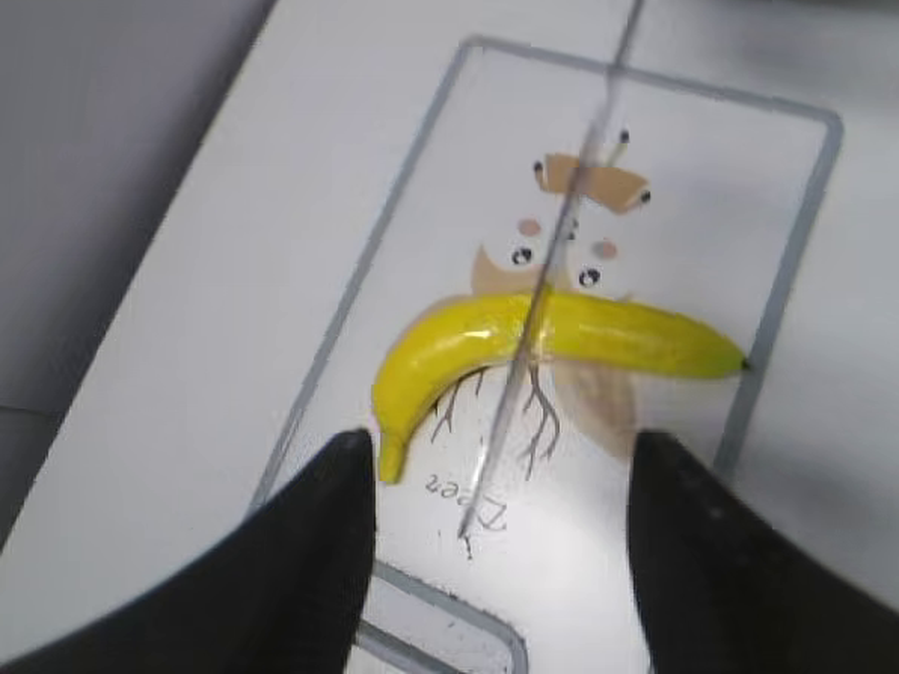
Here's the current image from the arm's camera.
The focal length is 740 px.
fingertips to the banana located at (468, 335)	0.250 m
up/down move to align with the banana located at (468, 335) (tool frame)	down 0.078 m
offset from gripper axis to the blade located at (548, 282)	right 0.029 m, down 0.062 m
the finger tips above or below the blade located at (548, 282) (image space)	below
